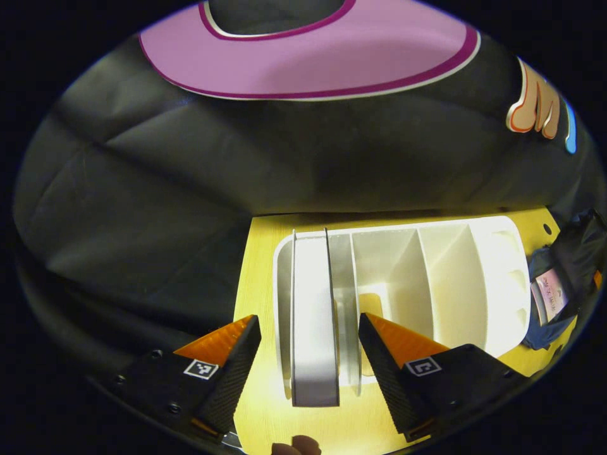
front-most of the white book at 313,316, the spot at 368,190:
the white book at 313,316
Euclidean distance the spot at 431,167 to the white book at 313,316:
254 millimeters
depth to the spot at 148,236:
267 millimeters
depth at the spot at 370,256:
249 millimeters
